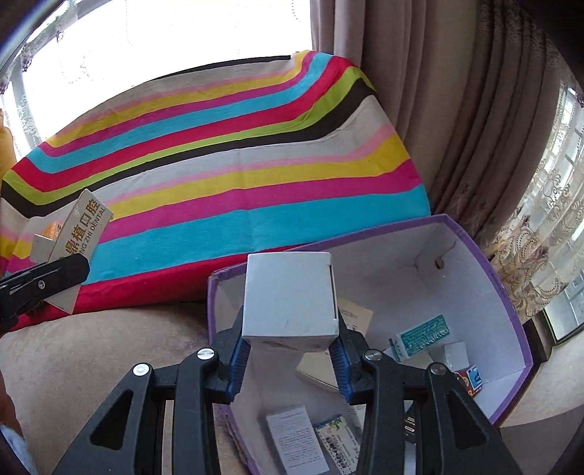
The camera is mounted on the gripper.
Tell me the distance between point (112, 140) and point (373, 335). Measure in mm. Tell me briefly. The segment joining point (112, 140) and point (373, 335) has a length of 718mm.
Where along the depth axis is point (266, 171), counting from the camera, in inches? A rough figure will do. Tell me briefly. The depth of point (266, 171) is 12in.
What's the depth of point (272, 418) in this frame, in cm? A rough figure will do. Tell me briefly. Point (272, 418) is at a depth of 18cm.
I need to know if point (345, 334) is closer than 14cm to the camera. yes
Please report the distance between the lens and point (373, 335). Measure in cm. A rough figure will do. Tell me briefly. The z-distance from the camera to point (373, 335) is 27cm.
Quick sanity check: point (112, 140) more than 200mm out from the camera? yes
